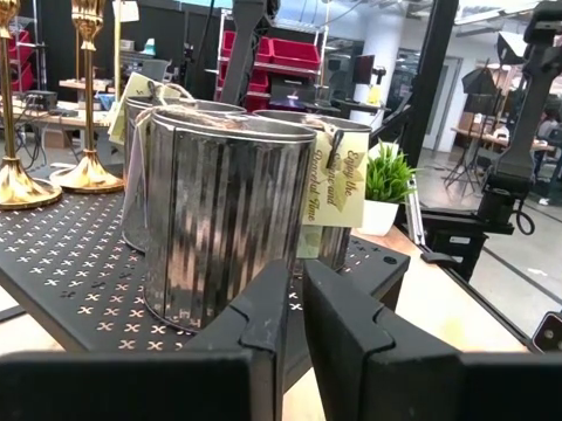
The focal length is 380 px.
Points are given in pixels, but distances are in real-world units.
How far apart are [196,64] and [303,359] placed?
4.242 metres

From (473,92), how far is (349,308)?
185.18 inches

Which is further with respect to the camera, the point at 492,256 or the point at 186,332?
the point at 492,256

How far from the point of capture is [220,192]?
0.150m

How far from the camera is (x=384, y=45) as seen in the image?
403.8 cm

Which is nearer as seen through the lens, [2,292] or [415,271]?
[2,292]

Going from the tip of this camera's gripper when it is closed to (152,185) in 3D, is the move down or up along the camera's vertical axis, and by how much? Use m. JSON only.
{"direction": "up", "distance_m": 0.031}

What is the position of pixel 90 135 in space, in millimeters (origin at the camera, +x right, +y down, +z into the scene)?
(-168, -67, 326)

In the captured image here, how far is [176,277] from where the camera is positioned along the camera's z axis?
0.165 m

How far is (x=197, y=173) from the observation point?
14.8cm

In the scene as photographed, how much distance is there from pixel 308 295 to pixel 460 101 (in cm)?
468.8

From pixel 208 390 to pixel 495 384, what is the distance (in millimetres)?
27

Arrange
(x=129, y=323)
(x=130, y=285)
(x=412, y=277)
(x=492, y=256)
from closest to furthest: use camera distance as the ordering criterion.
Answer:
(x=129, y=323) → (x=130, y=285) → (x=412, y=277) → (x=492, y=256)

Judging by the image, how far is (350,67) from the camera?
4.125 meters

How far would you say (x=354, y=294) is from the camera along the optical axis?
81mm

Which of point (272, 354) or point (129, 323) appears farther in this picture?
point (129, 323)

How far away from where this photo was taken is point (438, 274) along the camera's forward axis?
1.998ft

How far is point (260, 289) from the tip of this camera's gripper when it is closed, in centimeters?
2.8

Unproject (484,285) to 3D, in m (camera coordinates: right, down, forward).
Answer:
(1.341, 0.500, 2.559)

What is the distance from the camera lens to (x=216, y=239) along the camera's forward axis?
15.7cm

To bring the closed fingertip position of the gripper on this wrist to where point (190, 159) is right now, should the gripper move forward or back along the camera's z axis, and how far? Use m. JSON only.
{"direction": "forward", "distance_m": 0.037}

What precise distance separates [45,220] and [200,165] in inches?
6.65

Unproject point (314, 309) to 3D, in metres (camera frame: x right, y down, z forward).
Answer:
(0.008, 0.023, 0.089)

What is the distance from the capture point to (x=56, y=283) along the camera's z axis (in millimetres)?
186

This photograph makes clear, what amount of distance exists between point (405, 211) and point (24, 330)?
0.695 meters

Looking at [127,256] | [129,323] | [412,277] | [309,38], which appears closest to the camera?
[129,323]

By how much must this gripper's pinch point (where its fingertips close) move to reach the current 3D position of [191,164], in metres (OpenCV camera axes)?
(-0.040, -0.038, 0.038)
